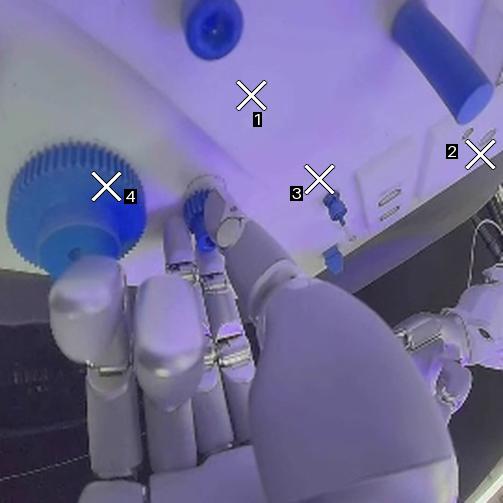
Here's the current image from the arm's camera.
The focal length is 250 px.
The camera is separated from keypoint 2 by 20 centimeters.
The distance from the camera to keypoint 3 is 16 centimeters.
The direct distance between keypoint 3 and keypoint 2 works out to 22 centimeters.
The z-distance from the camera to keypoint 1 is 8 centimeters.
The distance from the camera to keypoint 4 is 9 centimeters.
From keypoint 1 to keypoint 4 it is 6 centimeters.
